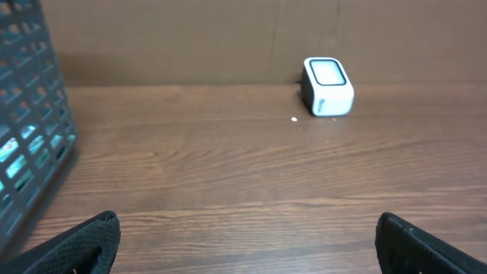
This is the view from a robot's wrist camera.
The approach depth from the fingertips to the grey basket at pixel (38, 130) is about 0.20 metres.
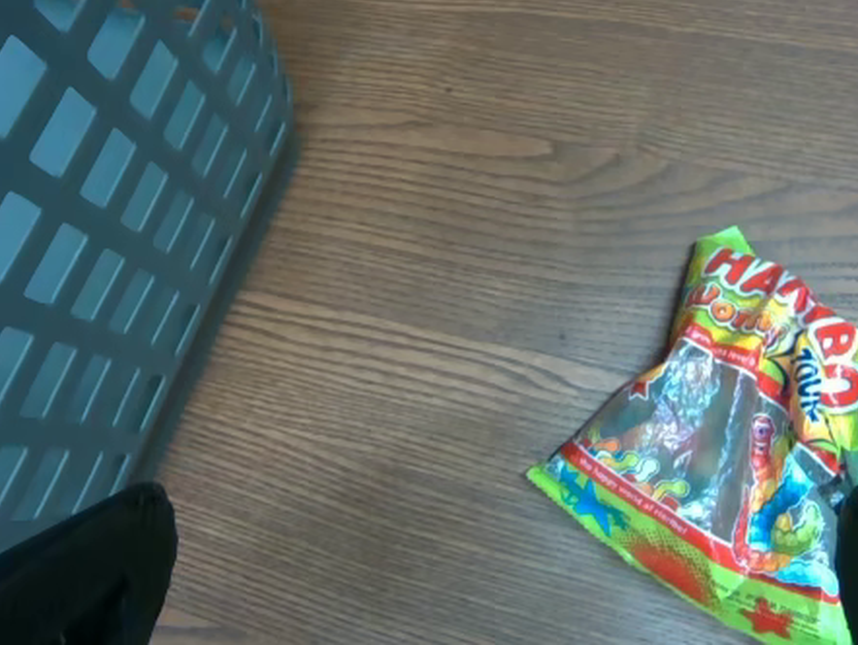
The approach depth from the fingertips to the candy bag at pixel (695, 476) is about 0.14 metres.
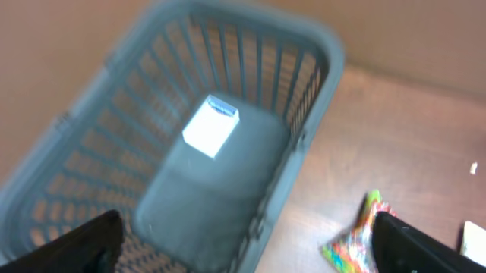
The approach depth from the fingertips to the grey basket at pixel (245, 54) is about 0.35 metres.
